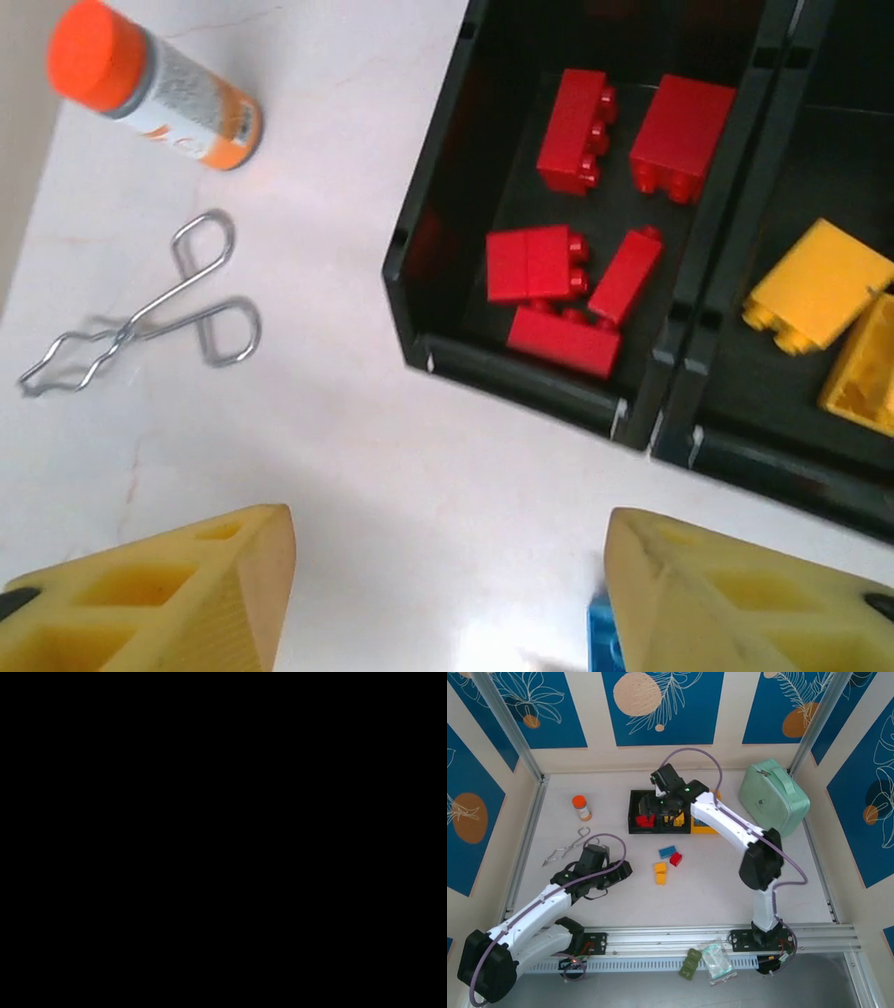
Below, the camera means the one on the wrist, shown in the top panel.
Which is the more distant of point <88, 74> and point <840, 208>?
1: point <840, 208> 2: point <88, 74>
2
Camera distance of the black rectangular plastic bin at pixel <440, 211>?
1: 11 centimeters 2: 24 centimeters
2
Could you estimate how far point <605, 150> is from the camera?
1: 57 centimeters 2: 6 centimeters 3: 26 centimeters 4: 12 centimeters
3
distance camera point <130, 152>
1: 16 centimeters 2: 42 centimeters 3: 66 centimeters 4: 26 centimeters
2
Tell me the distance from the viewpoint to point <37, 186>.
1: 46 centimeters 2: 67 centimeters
1
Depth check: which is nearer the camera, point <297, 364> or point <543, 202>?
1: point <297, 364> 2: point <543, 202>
2
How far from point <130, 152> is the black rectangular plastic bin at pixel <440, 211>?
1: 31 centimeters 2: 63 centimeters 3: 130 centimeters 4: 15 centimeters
1
